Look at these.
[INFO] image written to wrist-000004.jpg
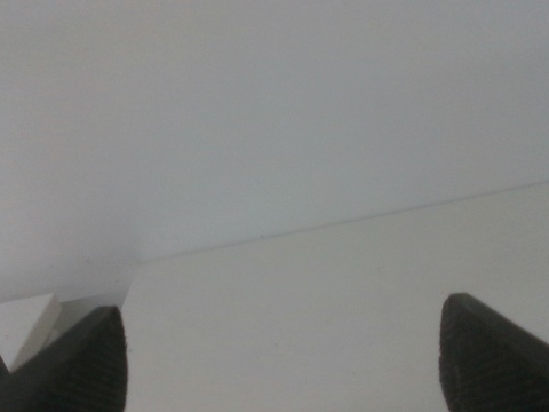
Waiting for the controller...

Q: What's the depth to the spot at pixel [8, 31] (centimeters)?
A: 57.4 cm.
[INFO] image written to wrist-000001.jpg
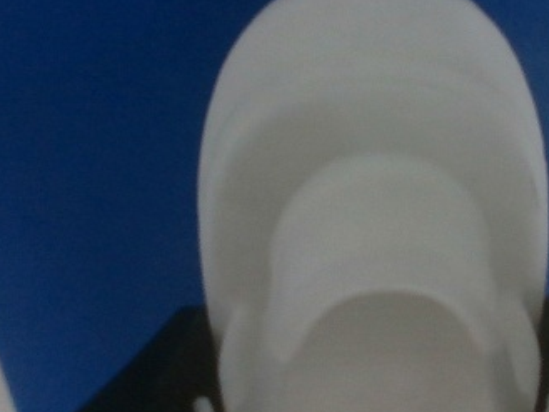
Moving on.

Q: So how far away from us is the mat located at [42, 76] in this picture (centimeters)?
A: 13.5 cm.
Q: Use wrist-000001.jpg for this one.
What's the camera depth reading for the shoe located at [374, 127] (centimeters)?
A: 12.3 cm.
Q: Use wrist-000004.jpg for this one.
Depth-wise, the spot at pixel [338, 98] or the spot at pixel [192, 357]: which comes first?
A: The spot at pixel [192, 357].
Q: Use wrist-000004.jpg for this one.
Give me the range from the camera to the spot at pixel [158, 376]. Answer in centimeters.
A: 47.6 cm.
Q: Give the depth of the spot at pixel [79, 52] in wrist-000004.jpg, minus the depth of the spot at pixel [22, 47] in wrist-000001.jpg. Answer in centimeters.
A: 45.0 cm.
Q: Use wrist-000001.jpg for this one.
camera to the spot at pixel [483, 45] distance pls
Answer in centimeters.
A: 12.1 cm.
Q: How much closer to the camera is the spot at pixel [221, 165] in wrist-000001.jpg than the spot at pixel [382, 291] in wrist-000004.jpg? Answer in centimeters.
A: 39.1 cm.
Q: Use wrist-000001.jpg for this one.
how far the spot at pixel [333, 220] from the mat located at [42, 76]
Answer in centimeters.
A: 5.7 cm.
